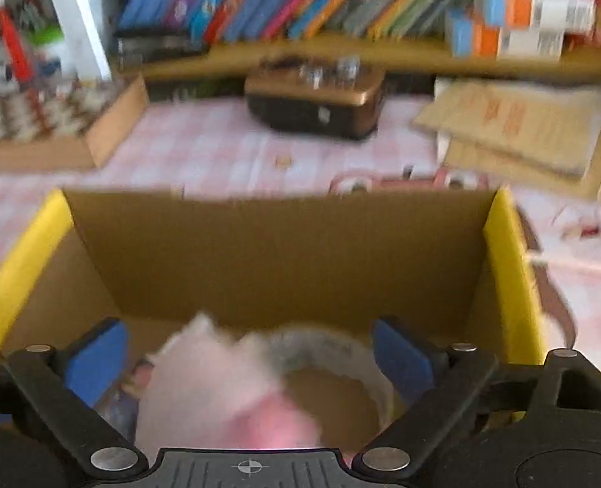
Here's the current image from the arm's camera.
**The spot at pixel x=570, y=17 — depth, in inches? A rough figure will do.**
Approximately 17 inches.

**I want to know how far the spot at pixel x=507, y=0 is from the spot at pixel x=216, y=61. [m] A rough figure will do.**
Roughly 0.36 metres in a straight line.

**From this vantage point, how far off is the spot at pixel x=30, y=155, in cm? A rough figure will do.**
It's about 45 centimetres away.

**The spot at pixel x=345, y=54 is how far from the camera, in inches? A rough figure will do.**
Maybe 20 inches.

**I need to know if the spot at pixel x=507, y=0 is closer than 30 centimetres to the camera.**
No.

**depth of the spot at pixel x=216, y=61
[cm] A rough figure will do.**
54 centimetres from the camera.

